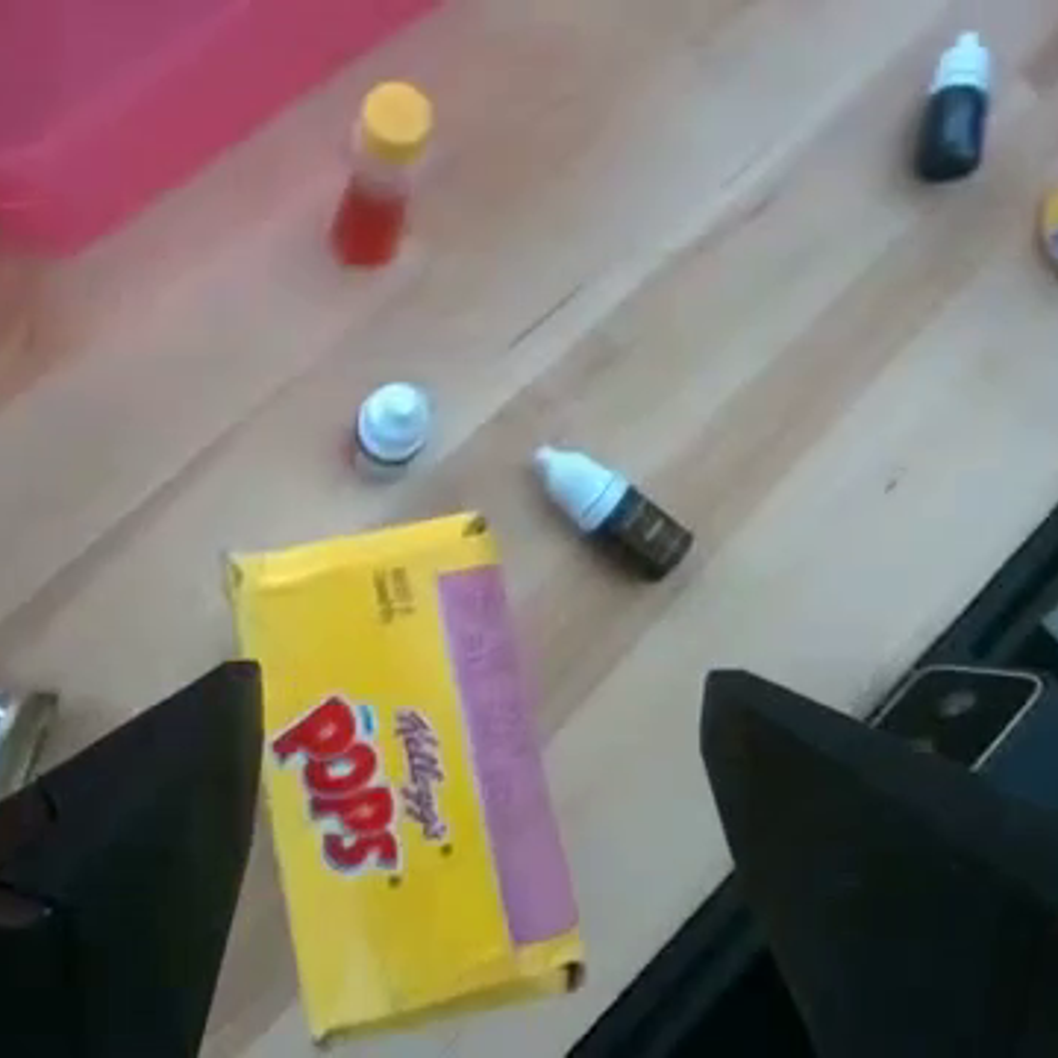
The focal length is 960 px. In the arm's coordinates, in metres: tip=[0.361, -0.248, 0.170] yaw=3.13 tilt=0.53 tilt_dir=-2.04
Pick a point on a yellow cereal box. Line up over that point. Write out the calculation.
Yellow cereal box: pixel (427, 883)
Spot straight below the gripper: (424, 694)
Error right in the picture ≈ 0.000 m
Error up in the picture ≈ -0.026 m
Picture right, in the arm's axes = (cos(yaw), sin(yaw)) = (cos(3.13), sin(3.13)) = (-1.000, 0.012)
Picture up, in the arm's axes = (-sin(yaw), cos(yaw)) = (-0.012, -1.000)
Move = error right × picture right + error up × picture up = 0.000 × (-1.000, 0.012) + (-0.026) × (-0.012, -1.000) = (0.000, 0.026) m
New position = tip + move = (0.361, -0.248) + (0.000, 0.026) = (0.361, -0.222) m
Length of the move = √(0.000² + 0.026²) = 0.026 m
Lined up already (within 0.02 m)? 0.026 ≥ 0.02, so no
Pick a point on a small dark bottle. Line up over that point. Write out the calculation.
Small dark bottle: pixel (950, 148)
Spot straight below the gripper: (424, 694)
Error right in the picture ≈ 0.196 m
Error up in the picture ≈ 0.160 m
Picture right, in the arm's axes = (cos(yaw), sin(yaw)) = (cos(3.13), sin(3.13)) = (-1.000, 0.012)
Picture up, in the arm's axes = (-sin(yaw), cos(yaw)) = (-0.012, -1.000)
Move = error right × picture right + error up × picture up = 0.196 × (-1.000, 0.012) + 0.160 × (-0.012, -1.000) = (-0.198, -0.158) m
New position = tip + move = (0.361, -0.248) + (-0.198, -0.158) = (0.163, -0.406) m
Length of the move = √((-0.198)² + (-0.158)²) = 0.253 m
Lined up already (within 0.02 m)? 0.253 ≥ 0.02, so no
